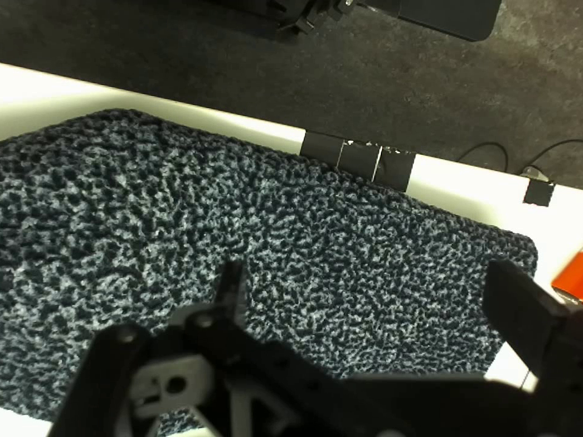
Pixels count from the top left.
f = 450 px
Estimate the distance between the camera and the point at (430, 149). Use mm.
1493 mm
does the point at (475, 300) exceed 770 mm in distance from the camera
no
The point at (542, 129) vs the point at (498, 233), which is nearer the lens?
the point at (498, 233)
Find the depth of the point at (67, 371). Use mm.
389 mm
